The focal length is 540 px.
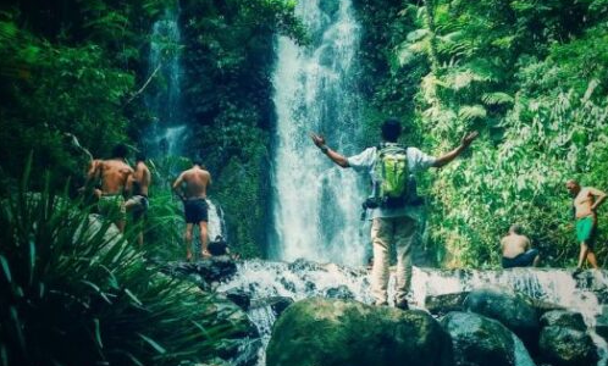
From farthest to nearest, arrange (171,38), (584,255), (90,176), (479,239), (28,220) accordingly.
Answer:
(171,38) → (479,239) → (584,255) → (90,176) → (28,220)

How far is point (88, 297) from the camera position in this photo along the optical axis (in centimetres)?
288

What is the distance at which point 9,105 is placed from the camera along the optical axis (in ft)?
22.2

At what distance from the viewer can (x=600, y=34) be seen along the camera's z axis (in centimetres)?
1432

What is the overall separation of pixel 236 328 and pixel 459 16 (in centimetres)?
1820

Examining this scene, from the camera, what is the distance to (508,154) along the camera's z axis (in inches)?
567

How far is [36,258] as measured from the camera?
9.01ft

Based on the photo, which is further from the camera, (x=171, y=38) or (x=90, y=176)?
(x=171, y=38)

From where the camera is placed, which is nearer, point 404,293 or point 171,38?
point 404,293

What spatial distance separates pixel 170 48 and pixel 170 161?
280cm

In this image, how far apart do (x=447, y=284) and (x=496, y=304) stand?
284cm

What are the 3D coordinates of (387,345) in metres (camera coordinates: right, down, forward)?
(0.94, 1.83, 6.09)

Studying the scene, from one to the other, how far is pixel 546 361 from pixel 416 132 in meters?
12.2

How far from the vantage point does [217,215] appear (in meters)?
16.8

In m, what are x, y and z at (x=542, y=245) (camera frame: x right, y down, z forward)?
(6.36, 1.67, 14.25)

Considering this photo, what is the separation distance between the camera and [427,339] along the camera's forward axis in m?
6.26

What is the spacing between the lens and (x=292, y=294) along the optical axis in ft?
35.9

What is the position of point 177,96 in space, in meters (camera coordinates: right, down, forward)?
(-4.71, -3.21, 20.23)

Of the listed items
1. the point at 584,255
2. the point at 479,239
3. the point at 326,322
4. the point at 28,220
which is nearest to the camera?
the point at 28,220

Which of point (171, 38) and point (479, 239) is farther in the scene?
point (171, 38)

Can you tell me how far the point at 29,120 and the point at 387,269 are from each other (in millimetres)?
5218

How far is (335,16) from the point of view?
2285cm

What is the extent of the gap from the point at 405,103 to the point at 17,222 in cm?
1884
